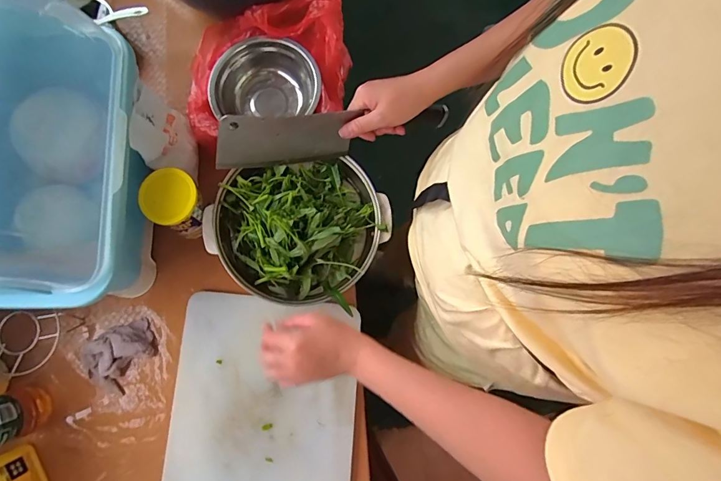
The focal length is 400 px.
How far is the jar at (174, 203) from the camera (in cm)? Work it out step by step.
Edges: (182, 170), (182, 235)
Physical span ≈ 9.5 cm
Apparent span = 235 - 170 = 65 px
Depth = focal length × physical span / apparent span = 400 × 9.5 / 65 = 58.5 cm
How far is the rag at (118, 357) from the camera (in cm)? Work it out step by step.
Edges: (87, 377), (157, 338)
Physical span ≈ 11.8 cm
Apparent span = √((157 - 87)² + (377 - 338)²) = 80 px
Depth = focal length × physical span / apparent span = 400 × 11.8 / 80 = 59.0 cm
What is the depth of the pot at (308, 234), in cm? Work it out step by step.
Edges: (202, 233), (391, 233)
Physical span ≈ 27.8 cm
Apparent span = 391 - 202 = 189 px
Depth = focal length × physical span / apparent span = 400 × 27.8 / 189 = 58.8 cm
